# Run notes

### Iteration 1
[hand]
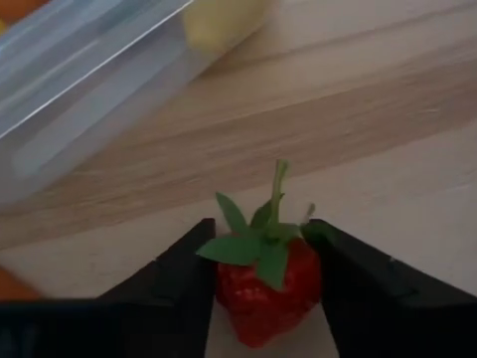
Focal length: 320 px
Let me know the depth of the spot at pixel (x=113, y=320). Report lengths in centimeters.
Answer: 3.5 cm.
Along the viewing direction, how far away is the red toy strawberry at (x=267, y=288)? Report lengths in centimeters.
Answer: 8.1 cm.
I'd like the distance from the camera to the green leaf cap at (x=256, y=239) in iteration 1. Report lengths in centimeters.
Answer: 8.9 cm.

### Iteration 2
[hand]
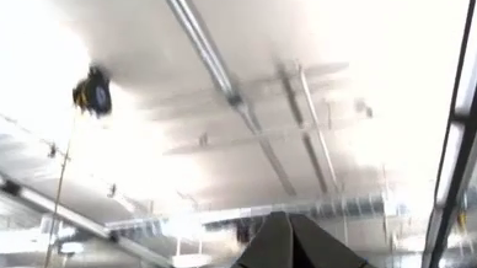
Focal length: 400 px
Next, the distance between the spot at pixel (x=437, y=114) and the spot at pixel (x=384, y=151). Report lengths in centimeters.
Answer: 62.7 cm.
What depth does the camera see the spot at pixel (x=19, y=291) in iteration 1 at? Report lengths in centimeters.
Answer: 9.7 cm.
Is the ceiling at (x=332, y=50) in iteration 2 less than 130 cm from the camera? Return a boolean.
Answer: False
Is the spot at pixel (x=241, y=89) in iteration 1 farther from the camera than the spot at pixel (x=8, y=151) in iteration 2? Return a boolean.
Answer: False
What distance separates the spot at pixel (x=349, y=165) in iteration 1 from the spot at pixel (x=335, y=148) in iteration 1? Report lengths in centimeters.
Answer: 0.7 cm.
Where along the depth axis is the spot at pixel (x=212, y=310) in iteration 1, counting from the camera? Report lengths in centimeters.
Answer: 9.7 cm.
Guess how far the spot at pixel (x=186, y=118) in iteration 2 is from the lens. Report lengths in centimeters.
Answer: 361.8 cm.
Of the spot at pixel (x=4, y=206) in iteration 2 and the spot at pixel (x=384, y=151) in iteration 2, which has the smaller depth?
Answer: The spot at pixel (x=384, y=151) in iteration 2.
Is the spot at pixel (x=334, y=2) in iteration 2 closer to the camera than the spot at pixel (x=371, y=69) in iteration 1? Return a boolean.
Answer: False
